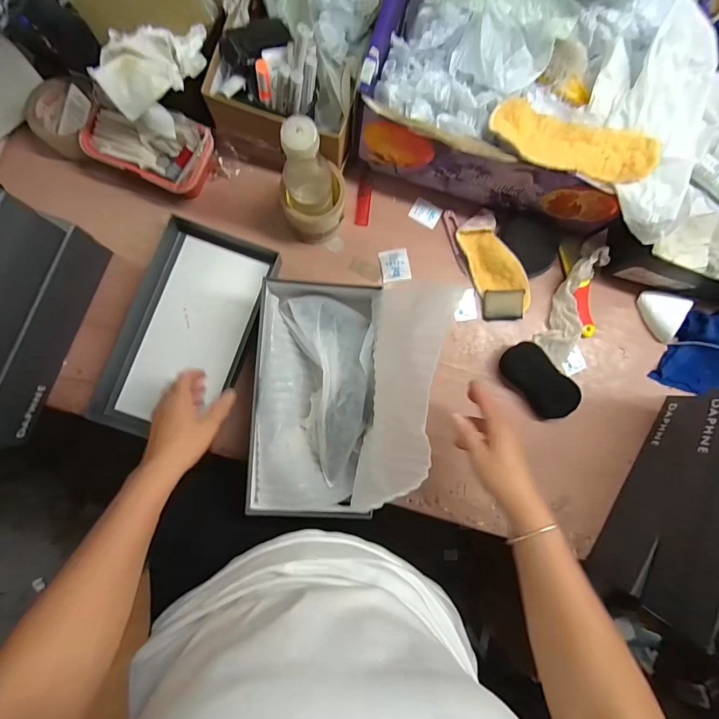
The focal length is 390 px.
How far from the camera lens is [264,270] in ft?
1.914

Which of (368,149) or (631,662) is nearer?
(631,662)

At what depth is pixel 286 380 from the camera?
1.666 feet

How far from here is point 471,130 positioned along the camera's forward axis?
47.9 cm

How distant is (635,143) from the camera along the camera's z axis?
0.464 m

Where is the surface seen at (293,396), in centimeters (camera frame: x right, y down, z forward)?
(-8.7, 4.9, 51.1)

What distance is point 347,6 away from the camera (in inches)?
20.12

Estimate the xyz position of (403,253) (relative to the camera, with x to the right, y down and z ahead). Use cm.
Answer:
(6.9, -16.5, 59.9)

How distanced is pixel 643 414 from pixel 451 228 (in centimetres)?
42.2

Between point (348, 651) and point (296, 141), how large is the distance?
45.7cm

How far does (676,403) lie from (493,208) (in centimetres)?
40.5

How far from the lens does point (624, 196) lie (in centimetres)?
47.1

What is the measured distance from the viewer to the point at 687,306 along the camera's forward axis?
0.587 meters

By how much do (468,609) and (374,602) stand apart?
1.104 meters

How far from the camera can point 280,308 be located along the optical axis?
20.44 inches

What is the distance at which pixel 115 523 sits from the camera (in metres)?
0.353

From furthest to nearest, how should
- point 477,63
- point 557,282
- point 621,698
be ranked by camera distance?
1. point 557,282
2. point 477,63
3. point 621,698

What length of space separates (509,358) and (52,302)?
0.629 metres

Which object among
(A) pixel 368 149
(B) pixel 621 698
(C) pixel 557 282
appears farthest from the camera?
(C) pixel 557 282

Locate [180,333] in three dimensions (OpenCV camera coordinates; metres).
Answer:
(-0.261, -0.038, 0.566)

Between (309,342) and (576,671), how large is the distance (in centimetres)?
42.0

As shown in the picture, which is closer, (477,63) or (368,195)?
(477,63)

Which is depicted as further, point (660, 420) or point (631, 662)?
point (660, 420)
